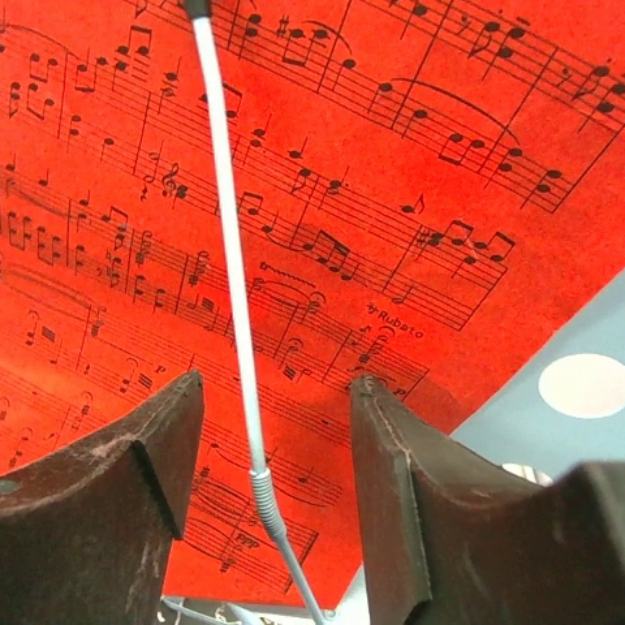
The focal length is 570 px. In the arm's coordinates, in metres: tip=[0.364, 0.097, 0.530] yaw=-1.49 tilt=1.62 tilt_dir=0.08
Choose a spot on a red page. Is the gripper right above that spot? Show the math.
Red page: at (478, 143)
Going straight down, the gripper lands at: (271, 399)
Offset right in the picture ≈ 0.044 m
Offset up in the picture ≈ 0.023 m
Picture right, in the arm's axes = (cos(yaw), sin(yaw)) = (cos(-1.49), sin(-1.49)) = (0.081, -0.997)
Picture up, in the arm's axes = (-sin(yaw), cos(yaw)) = (0.997, 0.081)
Move = offset right · picture right + offset up · picture up = 0.044 · (0.081, -0.997) + 0.023 · (0.997, 0.081) = (0.026, -0.042) m
Target = tip + move = (0.364, 0.097) + (0.026, -0.042) = (0.390, 0.055) m
Length of the move = √(0.026² + (-0.042)²) = 0.049 m
Lined up (within 0.02 m)? 0.049 ≥ 0.02, so no
